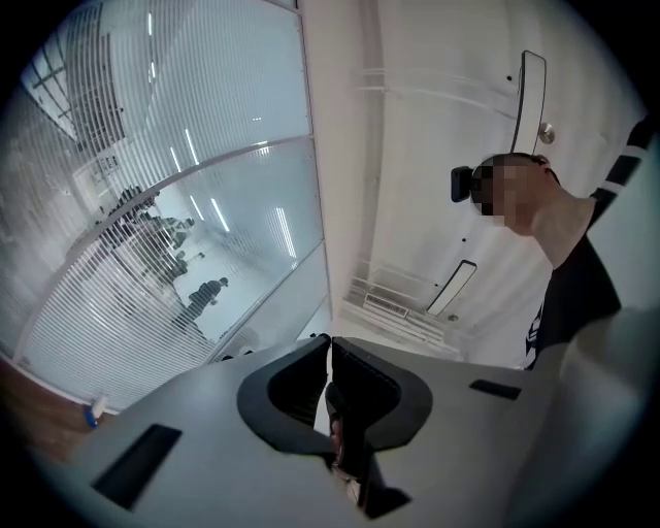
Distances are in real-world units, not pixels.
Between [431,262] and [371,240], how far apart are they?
0.94m

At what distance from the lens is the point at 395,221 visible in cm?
191.1

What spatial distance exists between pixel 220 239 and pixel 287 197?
0.50 metres

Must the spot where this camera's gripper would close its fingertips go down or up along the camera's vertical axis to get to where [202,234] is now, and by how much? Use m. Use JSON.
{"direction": "up", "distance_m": 0.185}

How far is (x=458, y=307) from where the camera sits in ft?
7.01

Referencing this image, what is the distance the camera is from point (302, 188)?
1.03 metres

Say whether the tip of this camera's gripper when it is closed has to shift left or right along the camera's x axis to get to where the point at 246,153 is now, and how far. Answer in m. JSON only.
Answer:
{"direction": "left", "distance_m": 0.403}

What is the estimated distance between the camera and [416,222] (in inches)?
69.71

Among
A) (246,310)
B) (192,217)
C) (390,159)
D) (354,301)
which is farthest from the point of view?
(354,301)

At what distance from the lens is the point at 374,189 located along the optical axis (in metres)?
1.82

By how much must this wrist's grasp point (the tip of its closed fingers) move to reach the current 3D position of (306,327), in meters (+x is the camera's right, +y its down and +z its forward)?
(-0.304, 0.783, 1.827)

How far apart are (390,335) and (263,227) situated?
119.75 inches

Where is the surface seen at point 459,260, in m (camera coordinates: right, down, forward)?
(1.727, -0.041, 1.720)

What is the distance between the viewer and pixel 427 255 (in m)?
1.96

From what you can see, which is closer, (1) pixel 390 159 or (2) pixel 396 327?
(1) pixel 390 159

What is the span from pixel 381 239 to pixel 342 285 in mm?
976

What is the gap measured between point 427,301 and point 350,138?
2715 millimetres

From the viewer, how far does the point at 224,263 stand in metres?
0.74

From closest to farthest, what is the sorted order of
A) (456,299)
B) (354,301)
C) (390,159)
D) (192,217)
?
(192,217) < (390,159) < (456,299) < (354,301)

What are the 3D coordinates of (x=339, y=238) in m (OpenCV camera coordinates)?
(0.122, -0.295, 1.827)

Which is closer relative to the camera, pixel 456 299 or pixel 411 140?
pixel 411 140

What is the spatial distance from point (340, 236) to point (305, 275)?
0.67 meters

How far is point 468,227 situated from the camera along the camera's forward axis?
142.0cm

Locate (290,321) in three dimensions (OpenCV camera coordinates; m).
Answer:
(-0.400, 0.592, 1.514)

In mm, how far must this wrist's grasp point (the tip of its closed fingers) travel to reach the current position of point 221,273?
864

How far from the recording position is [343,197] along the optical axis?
5.092 ft

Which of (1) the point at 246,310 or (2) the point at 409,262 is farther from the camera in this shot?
(2) the point at 409,262
